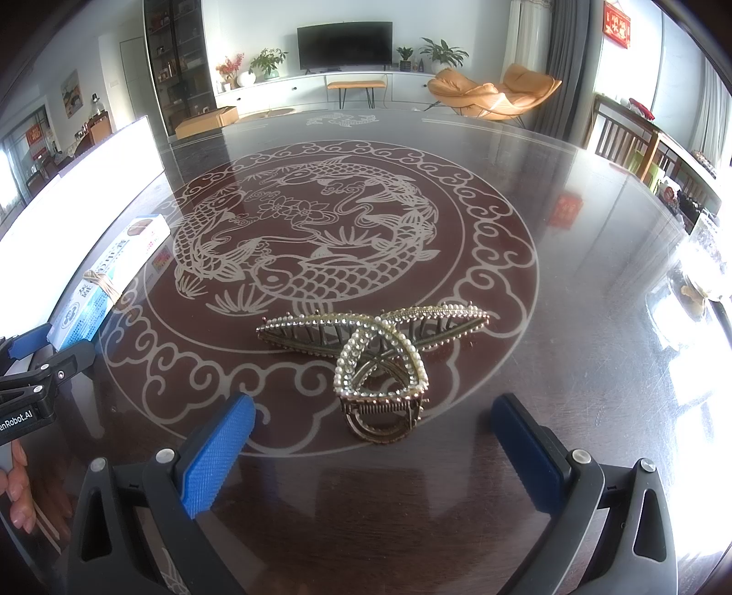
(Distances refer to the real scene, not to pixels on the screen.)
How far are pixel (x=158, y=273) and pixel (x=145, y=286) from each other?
~1.4 cm
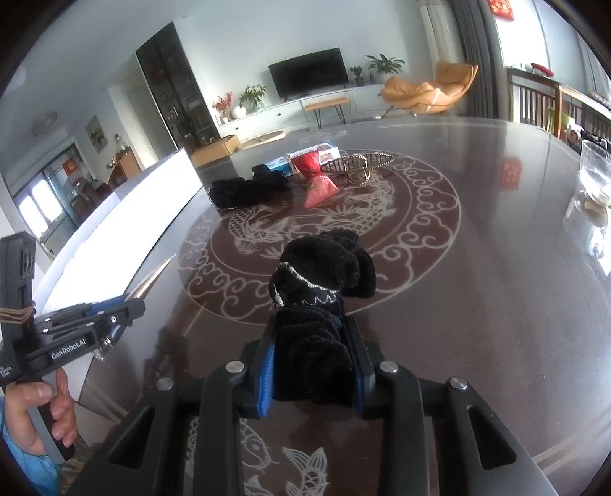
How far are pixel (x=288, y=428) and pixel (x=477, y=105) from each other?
~303.8 cm
